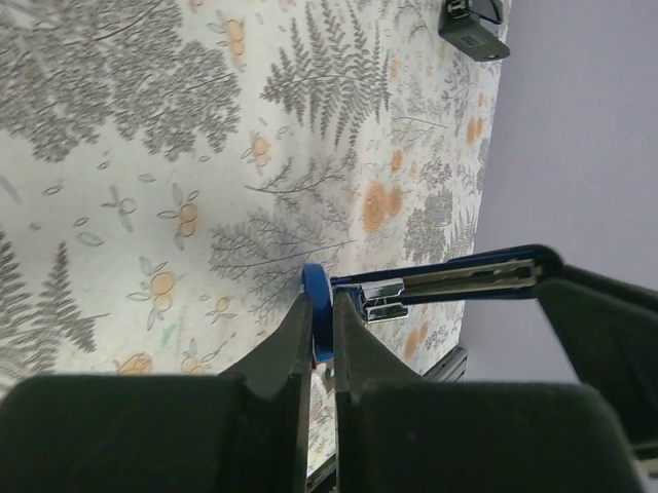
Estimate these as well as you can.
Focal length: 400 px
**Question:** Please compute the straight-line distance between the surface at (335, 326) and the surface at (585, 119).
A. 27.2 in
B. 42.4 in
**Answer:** A.

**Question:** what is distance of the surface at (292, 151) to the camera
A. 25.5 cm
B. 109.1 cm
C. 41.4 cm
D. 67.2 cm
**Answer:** A.

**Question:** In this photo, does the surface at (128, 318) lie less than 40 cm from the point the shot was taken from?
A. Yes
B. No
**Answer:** A.

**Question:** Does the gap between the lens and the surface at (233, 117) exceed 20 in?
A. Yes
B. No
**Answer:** B.

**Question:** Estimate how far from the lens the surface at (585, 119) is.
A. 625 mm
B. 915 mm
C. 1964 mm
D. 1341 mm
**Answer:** A.

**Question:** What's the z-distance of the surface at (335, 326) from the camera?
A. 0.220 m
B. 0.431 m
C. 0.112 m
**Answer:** C.

